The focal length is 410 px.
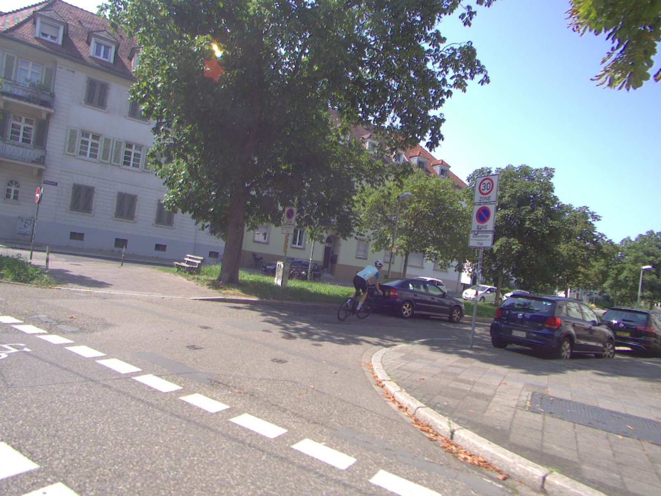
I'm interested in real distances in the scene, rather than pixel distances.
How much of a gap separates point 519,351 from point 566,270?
1927cm

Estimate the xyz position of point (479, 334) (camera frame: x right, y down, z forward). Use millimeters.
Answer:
(4586, 2567, 12631)

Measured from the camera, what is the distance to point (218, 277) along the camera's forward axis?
1648cm

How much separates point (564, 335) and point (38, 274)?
12.7m

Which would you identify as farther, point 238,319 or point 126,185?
point 126,185

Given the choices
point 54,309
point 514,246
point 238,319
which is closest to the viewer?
point 54,309

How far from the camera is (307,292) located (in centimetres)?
1623

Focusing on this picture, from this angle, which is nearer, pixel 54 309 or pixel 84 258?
pixel 54 309

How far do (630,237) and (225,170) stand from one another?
3951 cm

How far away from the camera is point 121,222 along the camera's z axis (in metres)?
27.0

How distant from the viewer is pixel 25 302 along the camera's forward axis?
7.56 metres

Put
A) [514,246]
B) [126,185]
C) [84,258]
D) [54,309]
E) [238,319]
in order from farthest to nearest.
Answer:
[126,185] → [514,246] → [84,258] → [238,319] → [54,309]

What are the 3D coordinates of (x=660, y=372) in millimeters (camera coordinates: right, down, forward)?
(6894, 2510, 8604)

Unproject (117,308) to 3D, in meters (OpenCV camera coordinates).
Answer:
(-4.40, 1.20, 8.30)

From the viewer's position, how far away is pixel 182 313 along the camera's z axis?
8.68 meters

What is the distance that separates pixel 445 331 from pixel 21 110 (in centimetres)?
2681

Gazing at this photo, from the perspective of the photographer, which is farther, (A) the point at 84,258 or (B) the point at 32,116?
(B) the point at 32,116

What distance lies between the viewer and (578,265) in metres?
30.2

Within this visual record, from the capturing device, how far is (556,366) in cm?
796

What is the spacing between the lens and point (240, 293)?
1328 centimetres

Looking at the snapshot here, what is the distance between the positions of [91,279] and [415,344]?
9693 mm

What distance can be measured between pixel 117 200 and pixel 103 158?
264cm

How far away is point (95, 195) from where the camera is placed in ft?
85.5
